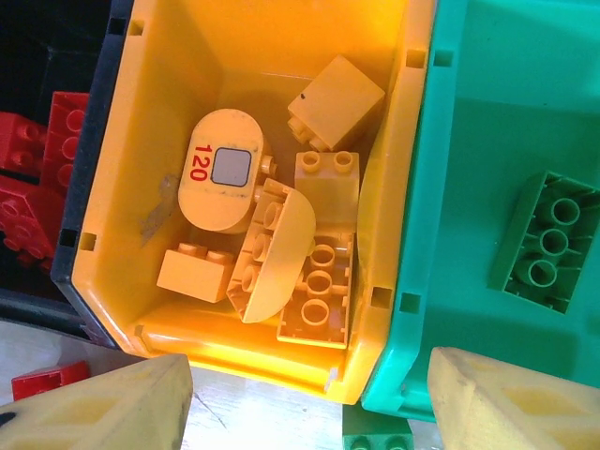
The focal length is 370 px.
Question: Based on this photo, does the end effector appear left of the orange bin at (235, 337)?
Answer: No.

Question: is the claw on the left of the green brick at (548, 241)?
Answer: Yes.

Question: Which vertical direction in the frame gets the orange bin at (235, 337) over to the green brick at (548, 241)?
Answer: Up.

